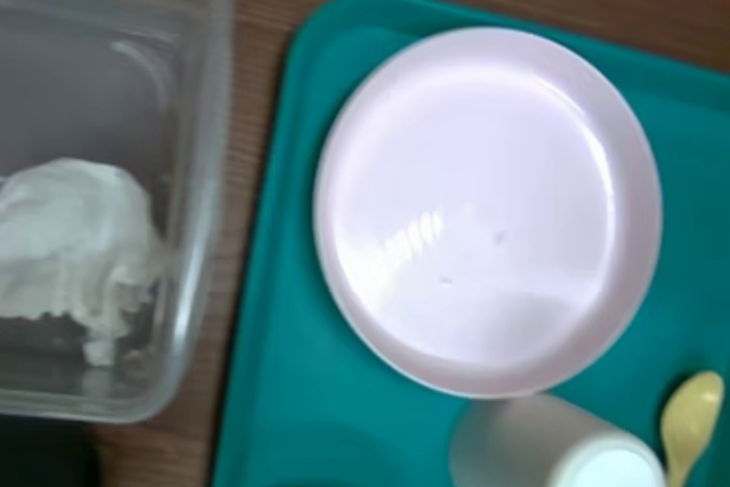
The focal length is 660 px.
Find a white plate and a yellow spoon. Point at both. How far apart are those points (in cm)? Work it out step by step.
White plate: pixel (487, 184), depth ≈ 34.9 cm
Yellow spoon: pixel (688, 419), depth ≈ 36.5 cm
Offset across the image ≈ 17.5 cm
Depth offset = 36.5 - 34.9 = 1.6 cm
Distance = √(offset across the image² + depth offset²) = √(17.5² + 1.6²) = 17.6 cm
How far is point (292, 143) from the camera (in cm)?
33.4
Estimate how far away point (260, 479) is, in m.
0.34
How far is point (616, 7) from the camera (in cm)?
36.2
